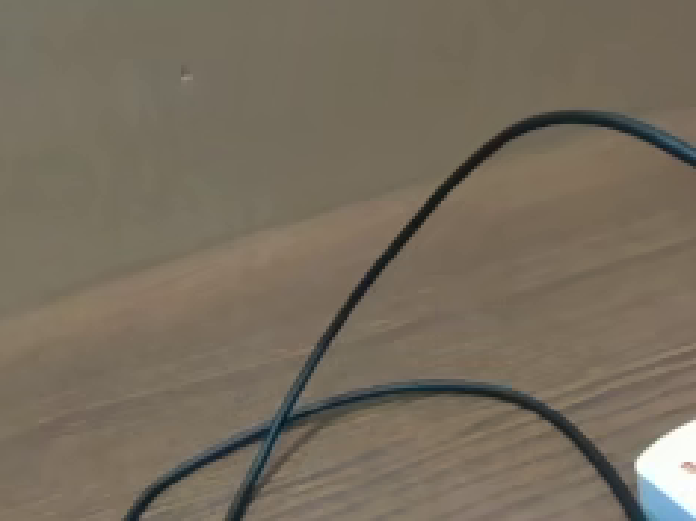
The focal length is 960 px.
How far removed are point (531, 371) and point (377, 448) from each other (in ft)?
0.26

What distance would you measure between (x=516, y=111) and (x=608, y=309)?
0.715ft

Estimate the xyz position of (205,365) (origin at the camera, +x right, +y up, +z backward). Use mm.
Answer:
(-77, -56, -511)

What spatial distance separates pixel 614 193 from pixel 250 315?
8.63 inches

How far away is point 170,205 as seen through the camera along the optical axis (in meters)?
0.63

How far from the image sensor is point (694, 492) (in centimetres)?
32.2

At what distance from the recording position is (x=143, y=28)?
0.58m

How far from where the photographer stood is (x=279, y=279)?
1.900 ft

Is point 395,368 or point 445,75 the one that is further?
point 445,75

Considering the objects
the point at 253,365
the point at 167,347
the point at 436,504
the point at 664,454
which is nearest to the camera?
the point at 664,454

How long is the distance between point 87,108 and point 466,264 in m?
0.26

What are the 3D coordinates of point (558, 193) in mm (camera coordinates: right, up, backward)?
(122, 40, -590)

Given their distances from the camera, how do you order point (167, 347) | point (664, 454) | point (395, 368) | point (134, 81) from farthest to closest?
point (134, 81), point (167, 347), point (395, 368), point (664, 454)

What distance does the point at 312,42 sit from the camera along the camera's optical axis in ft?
2.00

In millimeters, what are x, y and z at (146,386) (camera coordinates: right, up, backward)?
(-109, -68, -508)

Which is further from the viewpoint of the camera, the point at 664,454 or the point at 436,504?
the point at 436,504

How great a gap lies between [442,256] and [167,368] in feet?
0.55

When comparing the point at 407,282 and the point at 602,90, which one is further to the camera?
the point at 602,90

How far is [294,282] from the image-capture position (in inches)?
22.48

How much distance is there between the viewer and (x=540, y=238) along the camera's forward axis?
0.55 meters

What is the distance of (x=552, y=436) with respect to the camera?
403mm

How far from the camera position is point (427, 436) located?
42.0 cm

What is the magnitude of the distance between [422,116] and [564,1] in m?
0.11
